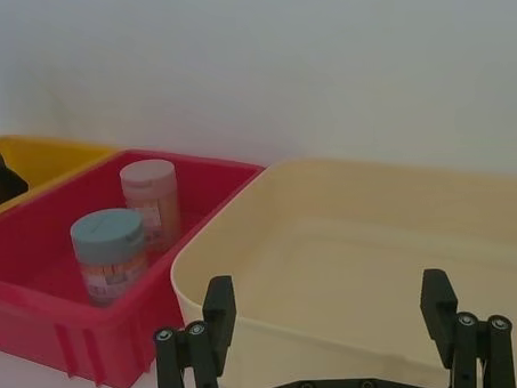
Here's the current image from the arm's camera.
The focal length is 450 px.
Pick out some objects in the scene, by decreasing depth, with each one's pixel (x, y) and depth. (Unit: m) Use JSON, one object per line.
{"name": "jar with pink lid", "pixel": [150, 188], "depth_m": 0.411}
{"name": "jar with blue lid", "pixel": [110, 245], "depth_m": 0.314}

